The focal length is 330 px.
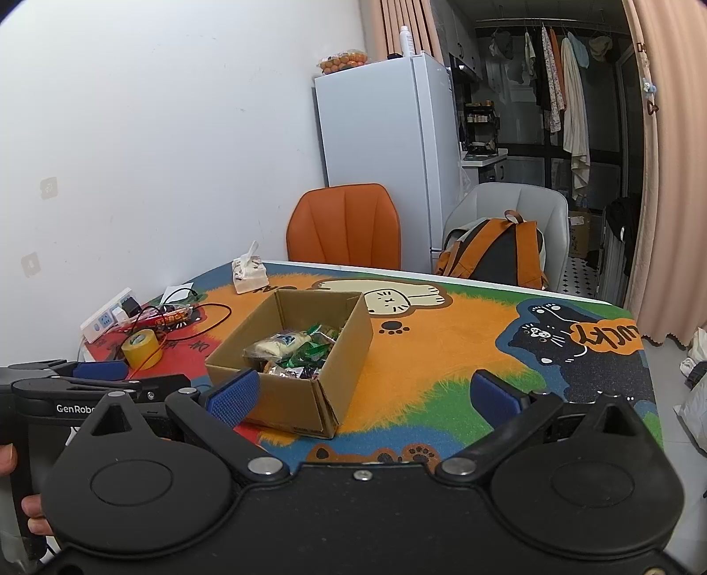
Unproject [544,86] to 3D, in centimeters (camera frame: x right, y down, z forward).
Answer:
(139.3, -156.3, 188.3)

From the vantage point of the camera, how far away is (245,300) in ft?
2.537

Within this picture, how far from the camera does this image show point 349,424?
1.279 feet

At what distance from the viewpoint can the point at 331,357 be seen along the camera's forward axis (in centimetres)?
35.9

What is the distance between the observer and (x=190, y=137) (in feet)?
2.959

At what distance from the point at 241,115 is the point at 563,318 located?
1.200 meters

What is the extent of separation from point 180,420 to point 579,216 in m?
3.113

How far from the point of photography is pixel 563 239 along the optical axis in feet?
2.741

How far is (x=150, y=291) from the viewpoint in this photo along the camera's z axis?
876 millimetres

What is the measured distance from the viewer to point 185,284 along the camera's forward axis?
36.97 inches

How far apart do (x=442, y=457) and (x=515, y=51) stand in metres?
3.009

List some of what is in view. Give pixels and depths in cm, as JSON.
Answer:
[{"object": "open cardboard box", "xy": [290, 398], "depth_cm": 34.0}, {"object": "power strip", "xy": [105, 320], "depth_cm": 68.2}, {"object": "colourful cat-print table mat", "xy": [450, 349], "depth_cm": 50.5}]

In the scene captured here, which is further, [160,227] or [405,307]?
[160,227]

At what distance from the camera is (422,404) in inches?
15.96

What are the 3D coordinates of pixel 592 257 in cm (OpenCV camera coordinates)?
(201.9, -30.1, 237.9)

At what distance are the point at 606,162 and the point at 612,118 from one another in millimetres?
471

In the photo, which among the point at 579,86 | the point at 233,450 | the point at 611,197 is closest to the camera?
the point at 233,450

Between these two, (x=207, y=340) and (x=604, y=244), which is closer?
(x=207, y=340)
